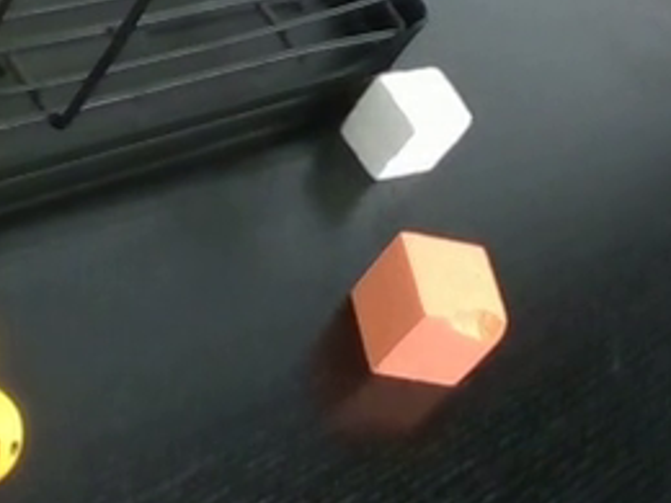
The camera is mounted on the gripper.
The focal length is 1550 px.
the point at 24,372 depth estimate:
47.0 cm.
depth at the point at 83,460:
46.0 cm.
the point at 636,393 to the point at 452,478 straight line:
11.4 cm.
the point at 385,439 camera distance:
52.7 cm.
the point at 597,68 camera distance:
77.0 cm.
measured distance the point at 24,372 to the point at 597,68:
39.5 cm.
